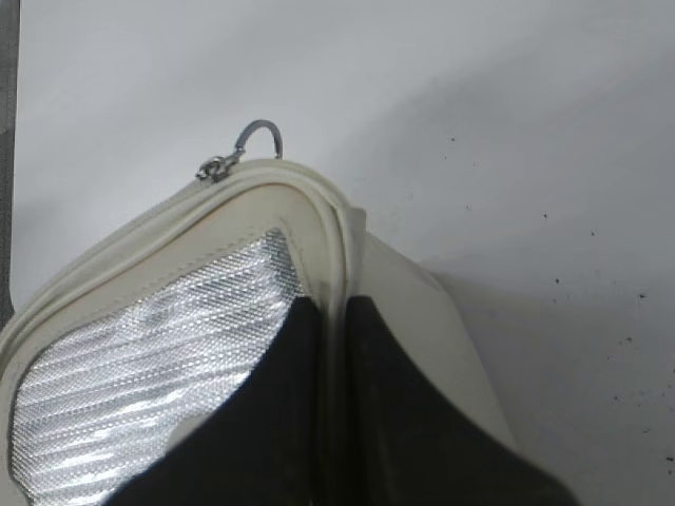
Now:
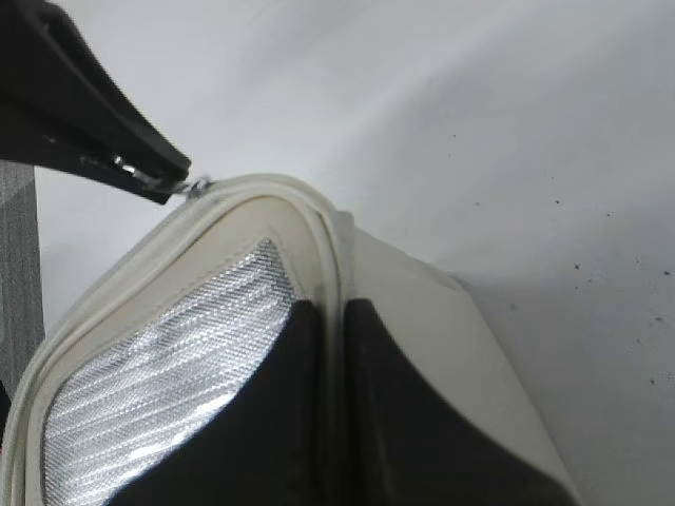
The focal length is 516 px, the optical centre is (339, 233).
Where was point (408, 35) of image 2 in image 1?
[419, 34]
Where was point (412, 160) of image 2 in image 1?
[409, 158]
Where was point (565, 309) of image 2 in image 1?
[541, 320]
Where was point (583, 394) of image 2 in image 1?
[549, 403]
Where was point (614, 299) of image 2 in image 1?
[589, 316]
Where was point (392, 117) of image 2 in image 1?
[394, 113]
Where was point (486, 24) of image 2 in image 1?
[497, 34]
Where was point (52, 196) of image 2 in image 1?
[31, 148]
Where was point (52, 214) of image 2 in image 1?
[29, 167]
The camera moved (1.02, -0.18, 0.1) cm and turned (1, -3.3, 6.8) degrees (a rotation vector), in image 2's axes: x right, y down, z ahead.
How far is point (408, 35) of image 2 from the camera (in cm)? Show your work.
In image 1: (419, 34)
Lens distortion: small
With the camera's turn undone = (419, 34) rotated by (-1, 3.3, -6.8) degrees = (425, 33)
Parallax in x = 425 - 408 = 17 px
Pixels from centre = 425 - 339 = 86 px
Depth = (focal length × move right - pixels from centre × move ahead) / parallax = (516 × 1.02 - 86 × 0.1) / 17 = (526.32 - 8.6) / 17 = 517.72 / 17 = 30.5 cm
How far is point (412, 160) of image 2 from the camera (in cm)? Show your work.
In image 1: (409, 158)
Lens distortion: small
With the camera's turn undone = (409, 158) rotated by (-1, 3.3, -6.8) degrees = (430, 157)
Parallax in x = 430 - 412 = 18 px
Pixels from centre = 430 - 339 = 91 px
Depth = (focal length × move right - pixels from centre × move ahead) / parallax = (516 × 1.02 - 91 × 0.1) / 18 = (526.32 - 9.1) / 18 = 517.22 / 18 = 28.7 cm
